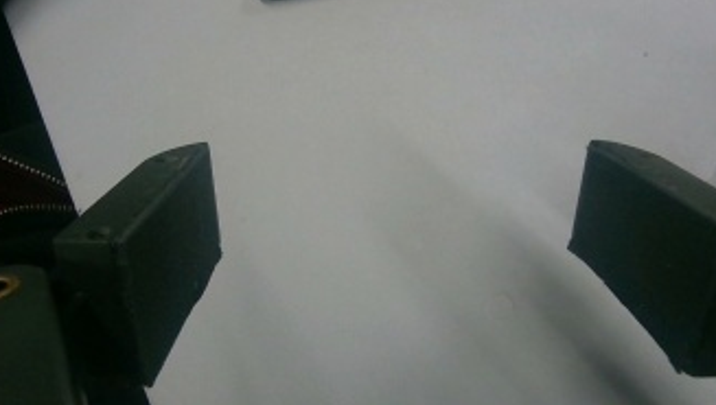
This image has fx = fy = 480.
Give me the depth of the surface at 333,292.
15 centimeters

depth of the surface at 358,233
15 centimeters

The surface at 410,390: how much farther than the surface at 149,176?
4 centimeters

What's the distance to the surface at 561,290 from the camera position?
12 centimeters

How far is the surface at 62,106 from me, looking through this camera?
25 centimeters

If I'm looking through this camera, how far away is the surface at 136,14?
26 centimeters

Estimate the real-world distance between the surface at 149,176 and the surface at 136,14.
22 centimeters

